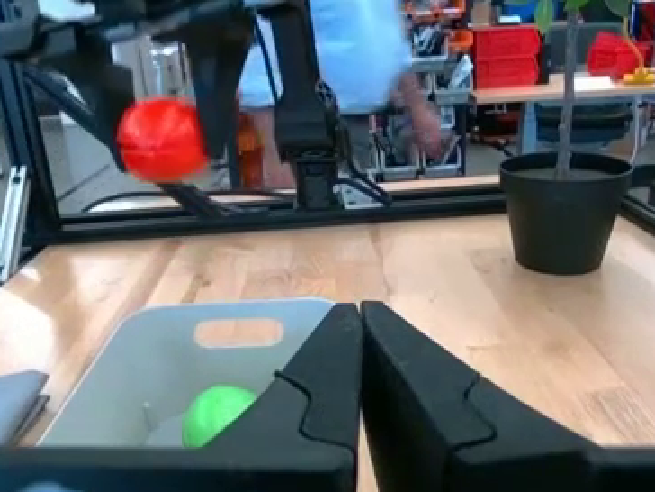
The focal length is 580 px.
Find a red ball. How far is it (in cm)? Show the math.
Pixel: (159, 132)
Edges: (152, 98), (168, 181)
Size in the image = √((168 − 152)² + (181 − 98)²) = 85 px
Actual size ≈ 4.8 cm
Depth = focal length × actual size ÷ size in the image = 580 × 4.8 ÷ 85 = 32.8 cm
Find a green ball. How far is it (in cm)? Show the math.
Pixel: (222, 402)
Edges: (183, 435), (241, 387)
Size in the image = √((241 − 183)² + (435 − 387)²) = 75 px
Actual size ≈ 4.2 cm
Depth = focal length × actual size ÷ size in the image = 580 × 4.2 ÷ 75 = 32.5 cm
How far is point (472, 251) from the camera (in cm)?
63.1
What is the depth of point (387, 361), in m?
0.080
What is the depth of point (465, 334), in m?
0.470
